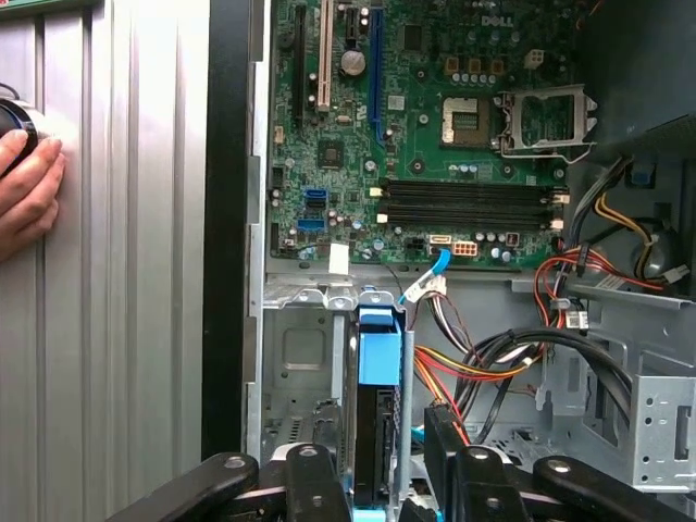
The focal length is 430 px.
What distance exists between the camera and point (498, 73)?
0.346 meters

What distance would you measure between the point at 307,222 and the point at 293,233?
0.054ft

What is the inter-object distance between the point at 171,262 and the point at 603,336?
1.125 feet

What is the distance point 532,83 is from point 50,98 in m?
0.406

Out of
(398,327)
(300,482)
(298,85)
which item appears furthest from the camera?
(298,85)

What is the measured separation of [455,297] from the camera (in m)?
0.372

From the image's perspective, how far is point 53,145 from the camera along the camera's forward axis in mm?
350

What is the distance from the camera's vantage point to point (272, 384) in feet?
1.219

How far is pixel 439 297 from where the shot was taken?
0.353m

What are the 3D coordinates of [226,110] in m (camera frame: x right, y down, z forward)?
(-0.055, -0.071, 0.195)

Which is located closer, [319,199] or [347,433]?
[347,433]

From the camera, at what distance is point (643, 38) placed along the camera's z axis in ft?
0.916

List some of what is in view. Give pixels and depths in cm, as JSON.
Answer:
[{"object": "drive cage", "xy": [296, 359], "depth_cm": 37.4}, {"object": "motherboard", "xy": [435, 131], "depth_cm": 35.3}, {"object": "disk", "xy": [377, 419], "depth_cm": 22.4}]

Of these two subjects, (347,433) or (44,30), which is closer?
(347,433)

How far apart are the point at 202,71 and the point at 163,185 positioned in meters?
0.103

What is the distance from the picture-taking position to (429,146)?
13.92 inches

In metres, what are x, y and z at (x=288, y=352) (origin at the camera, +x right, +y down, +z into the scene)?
(-0.051, 0.075, 0.373)

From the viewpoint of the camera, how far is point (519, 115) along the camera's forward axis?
1.141 ft
